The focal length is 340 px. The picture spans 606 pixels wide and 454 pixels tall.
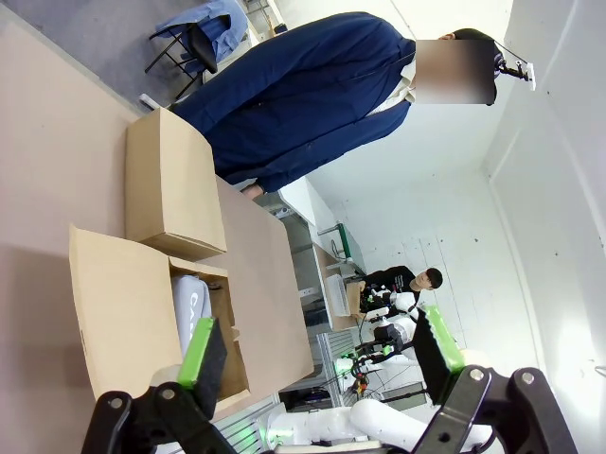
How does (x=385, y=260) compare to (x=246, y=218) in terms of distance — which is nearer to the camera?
(x=246, y=218)

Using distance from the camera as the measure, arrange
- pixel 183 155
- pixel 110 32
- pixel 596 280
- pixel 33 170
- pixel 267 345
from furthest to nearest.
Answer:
pixel 596 280 → pixel 110 32 → pixel 267 345 → pixel 183 155 → pixel 33 170

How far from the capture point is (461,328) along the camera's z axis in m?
3.230

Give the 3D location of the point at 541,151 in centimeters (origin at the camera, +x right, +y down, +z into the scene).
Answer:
(205.9, -69.5, 241.5)

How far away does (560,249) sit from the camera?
2404mm

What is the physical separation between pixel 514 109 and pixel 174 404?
349.1 cm

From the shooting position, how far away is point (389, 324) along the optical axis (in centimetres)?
107.6

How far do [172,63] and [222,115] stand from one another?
6.274ft

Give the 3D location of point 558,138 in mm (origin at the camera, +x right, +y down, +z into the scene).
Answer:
(2015, -740, 2110)

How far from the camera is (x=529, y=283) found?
3036mm

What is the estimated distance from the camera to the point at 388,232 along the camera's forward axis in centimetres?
374.8

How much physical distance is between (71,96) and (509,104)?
3.424 m

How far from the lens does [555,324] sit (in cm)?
257.5

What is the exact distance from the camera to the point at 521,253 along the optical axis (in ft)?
10.379

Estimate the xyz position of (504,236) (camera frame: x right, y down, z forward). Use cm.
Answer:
(224.1, 5.4, 338.1)

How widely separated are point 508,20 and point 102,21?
3068 mm

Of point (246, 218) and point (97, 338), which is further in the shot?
point (246, 218)

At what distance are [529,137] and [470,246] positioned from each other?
1382 mm

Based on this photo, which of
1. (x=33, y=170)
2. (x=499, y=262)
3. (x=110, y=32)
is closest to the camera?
(x=33, y=170)

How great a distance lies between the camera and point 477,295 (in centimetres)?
328.2

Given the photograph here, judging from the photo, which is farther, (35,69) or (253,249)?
(253,249)

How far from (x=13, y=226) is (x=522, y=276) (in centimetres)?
396.7

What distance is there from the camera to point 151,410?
8.7cm
